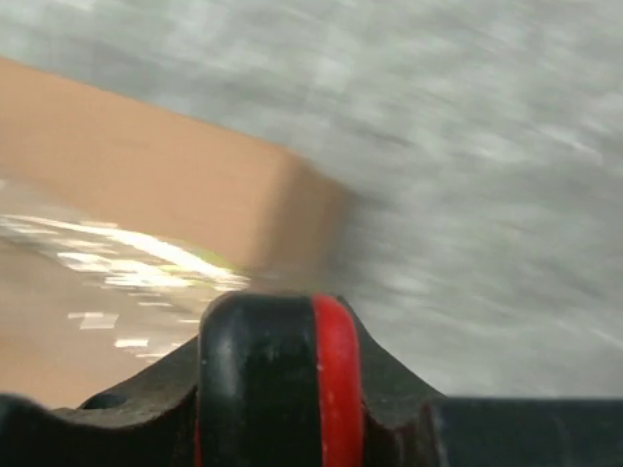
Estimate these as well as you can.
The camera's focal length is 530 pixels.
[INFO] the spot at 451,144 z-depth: 12.0 in
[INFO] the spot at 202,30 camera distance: 13.9 in
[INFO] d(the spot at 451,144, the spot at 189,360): 9.6 in
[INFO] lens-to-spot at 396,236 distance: 12.2 in
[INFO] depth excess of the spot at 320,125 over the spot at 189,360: 9.1 in
